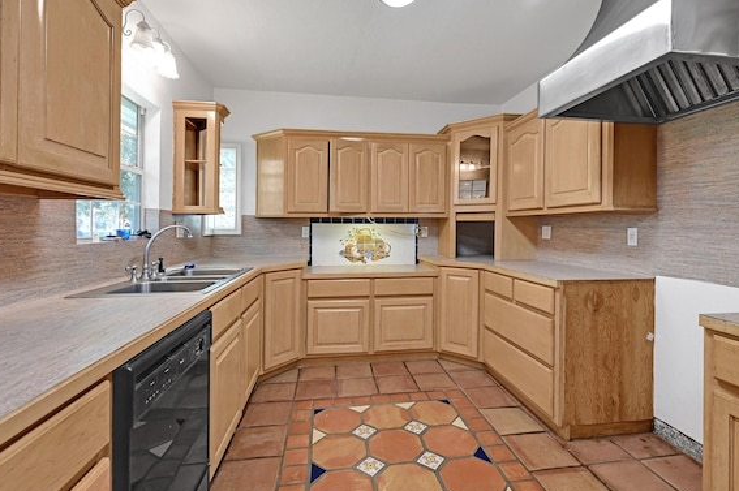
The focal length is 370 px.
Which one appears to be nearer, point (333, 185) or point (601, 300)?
point (601, 300)

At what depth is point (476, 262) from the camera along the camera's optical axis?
3.12m

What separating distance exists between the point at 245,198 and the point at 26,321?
2.59 meters

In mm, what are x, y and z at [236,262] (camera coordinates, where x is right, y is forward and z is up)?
(-1078, 3064, -141)

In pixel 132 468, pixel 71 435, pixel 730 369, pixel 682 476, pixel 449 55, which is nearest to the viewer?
pixel 71 435

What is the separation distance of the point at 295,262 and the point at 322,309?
454 mm

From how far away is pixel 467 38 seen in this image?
2632 millimetres

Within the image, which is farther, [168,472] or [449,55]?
[449,55]

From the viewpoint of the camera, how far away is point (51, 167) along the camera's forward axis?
112cm

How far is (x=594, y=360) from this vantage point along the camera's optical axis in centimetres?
205

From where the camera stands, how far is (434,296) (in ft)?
10.7

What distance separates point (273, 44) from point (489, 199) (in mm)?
2130

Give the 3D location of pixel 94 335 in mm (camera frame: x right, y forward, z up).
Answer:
(-738, 1018, -243)

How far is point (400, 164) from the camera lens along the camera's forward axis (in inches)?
138

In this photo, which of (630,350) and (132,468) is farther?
(630,350)

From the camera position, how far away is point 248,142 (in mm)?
3686

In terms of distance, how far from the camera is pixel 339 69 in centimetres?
319

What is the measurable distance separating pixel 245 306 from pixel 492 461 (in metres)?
1.60

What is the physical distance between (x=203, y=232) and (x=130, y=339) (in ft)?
8.35

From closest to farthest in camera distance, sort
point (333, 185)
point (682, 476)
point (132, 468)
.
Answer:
point (132, 468) → point (682, 476) → point (333, 185)

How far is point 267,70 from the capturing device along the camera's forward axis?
10.6 feet

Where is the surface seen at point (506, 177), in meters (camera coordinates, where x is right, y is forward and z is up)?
(1.20, 3.22, 0.59)

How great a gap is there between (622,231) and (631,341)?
715 mm
